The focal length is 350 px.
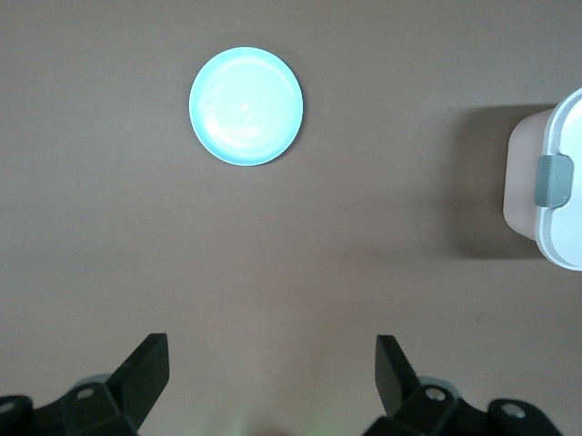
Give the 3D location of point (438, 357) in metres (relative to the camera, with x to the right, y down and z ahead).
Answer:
(0.268, 0.251, 0.648)

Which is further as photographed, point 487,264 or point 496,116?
point 487,264

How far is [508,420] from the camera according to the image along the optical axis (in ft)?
0.304

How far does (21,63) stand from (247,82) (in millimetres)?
384

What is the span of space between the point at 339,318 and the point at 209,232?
0.282 m

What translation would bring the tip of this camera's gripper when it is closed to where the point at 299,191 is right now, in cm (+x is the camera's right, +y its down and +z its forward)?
(2.0, -11.5, 44.1)

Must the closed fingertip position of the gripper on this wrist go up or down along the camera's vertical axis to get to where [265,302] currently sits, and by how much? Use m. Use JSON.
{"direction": "down", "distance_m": 0.084}

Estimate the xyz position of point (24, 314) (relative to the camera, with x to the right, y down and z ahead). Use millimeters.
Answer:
(-515, 178, 667)

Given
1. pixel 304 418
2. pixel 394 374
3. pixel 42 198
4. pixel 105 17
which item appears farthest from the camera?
pixel 304 418

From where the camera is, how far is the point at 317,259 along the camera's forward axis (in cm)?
62.5

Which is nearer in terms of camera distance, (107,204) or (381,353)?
(381,353)

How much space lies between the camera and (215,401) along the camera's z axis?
0.682m

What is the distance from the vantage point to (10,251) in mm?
646

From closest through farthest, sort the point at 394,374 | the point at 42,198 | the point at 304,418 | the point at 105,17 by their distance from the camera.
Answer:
the point at 394,374 < the point at 105,17 < the point at 42,198 < the point at 304,418

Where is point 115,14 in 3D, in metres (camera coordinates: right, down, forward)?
(-0.289, -0.338, 0.567)

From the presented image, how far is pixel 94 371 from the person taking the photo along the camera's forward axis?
26.86 inches

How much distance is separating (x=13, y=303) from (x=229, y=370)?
0.430 meters

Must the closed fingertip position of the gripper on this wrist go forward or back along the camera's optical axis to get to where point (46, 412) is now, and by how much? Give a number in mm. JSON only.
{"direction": "back", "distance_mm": 61}

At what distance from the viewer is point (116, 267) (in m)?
0.643

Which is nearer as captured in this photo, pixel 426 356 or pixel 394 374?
pixel 394 374

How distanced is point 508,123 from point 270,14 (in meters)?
0.424

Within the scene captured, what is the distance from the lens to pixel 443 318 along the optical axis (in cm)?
63.4

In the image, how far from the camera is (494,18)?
545 millimetres

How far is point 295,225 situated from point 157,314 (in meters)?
0.309

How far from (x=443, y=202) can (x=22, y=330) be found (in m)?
0.818

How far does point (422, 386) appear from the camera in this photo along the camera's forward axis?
113 mm

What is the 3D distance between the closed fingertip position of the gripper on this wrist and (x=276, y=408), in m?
0.597
